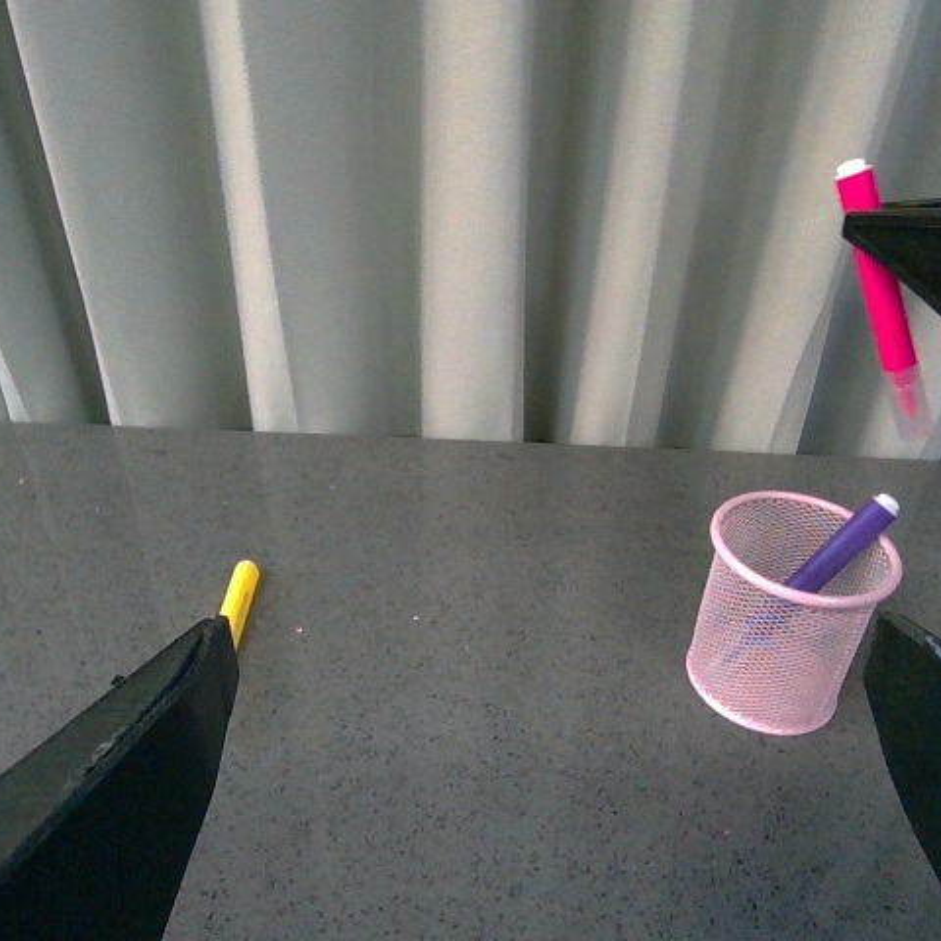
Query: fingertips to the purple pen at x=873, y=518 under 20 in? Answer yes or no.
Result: yes
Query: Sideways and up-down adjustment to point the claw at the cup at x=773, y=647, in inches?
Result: Depth aside, aligning with the cup at x=773, y=647 needs a move of 5.5 in right and 7.5 in down.
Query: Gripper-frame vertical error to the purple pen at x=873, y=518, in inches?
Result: The gripper's vertical error to the purple pen at x=873, y=518, expressed in its own frame, is 5.4 in down.
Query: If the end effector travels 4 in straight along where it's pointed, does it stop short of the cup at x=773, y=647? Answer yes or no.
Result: yes
